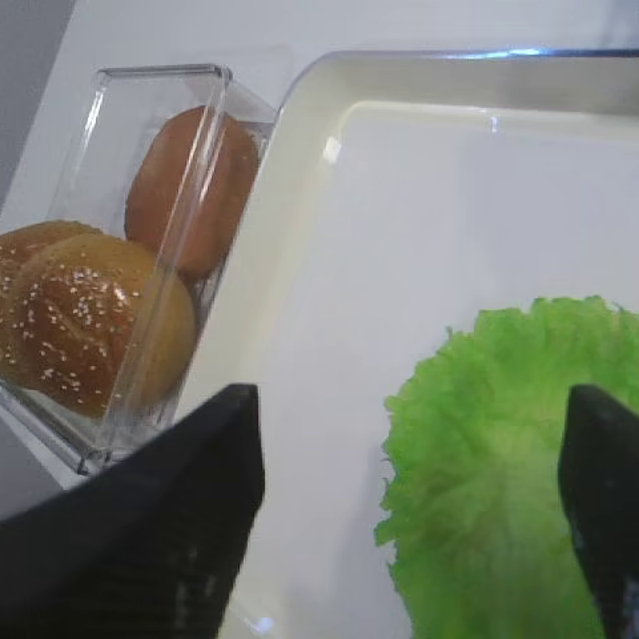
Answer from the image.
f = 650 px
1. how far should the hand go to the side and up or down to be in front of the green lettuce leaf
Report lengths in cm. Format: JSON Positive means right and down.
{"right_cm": 2.2, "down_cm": 7.3}
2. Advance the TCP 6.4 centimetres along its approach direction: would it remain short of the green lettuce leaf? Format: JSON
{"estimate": false}
